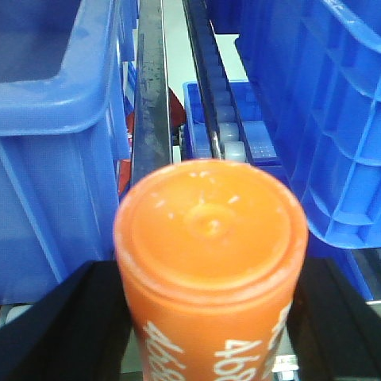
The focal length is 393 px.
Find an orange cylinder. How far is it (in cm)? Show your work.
Position in the image: (210, 230)
Endpoints: (119, 270), (301, 270)
Size in the image = 301 - 119 = 182 px
Real size ~ 3.9 cm
Depth = focal length * real size / size in the image = 393 * 3.9 / 182 = 8.4 cm
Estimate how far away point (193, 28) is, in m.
0.65
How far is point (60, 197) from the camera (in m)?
0.20
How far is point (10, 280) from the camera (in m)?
0.25
